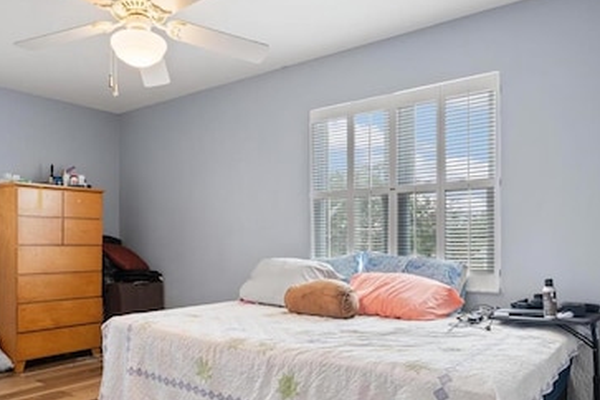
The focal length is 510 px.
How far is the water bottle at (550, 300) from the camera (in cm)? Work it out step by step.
Opposite edges: (548, 278), (550, 317)
Physical size ≈ 19.3 cm
Size in pixels = √((550 − 548)² + (317 − 278)²) = 39 px
Depth = focal length × physical size / size in pixels = 510 × 19.3 / 39 = 252.4 cm
